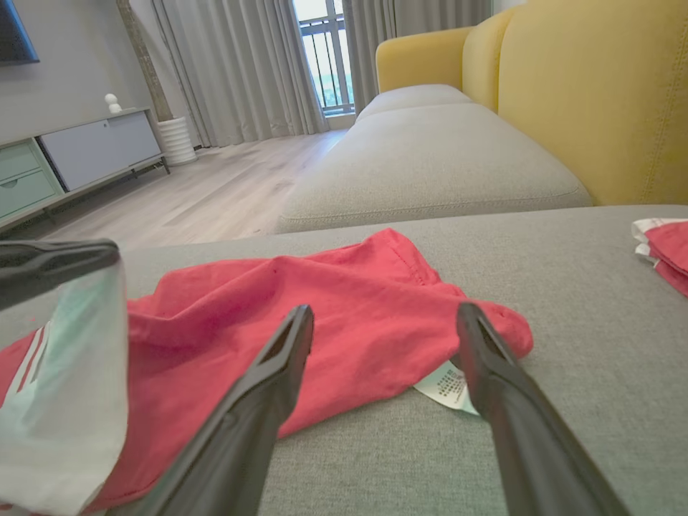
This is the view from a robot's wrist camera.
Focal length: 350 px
How far into the scene is the spot at (651, 25), counting from the camera, in cm? 42 centimeters
From the camera, how far is the low cabinet seen at (99, 146), in cm? 237 centimeters
quick check: the broad grey sofa seat seen at (436, 165) or the spot at (444, 269) closer to cam? the spot at (444, 269)
So how far is the broad grey sofa seat seen at (436, 165) from the spot at (223, 359), in cm? 53 centimeters
What's the z-distance of the spot at (642, 287) from the camera, in cm? 23 centimeters
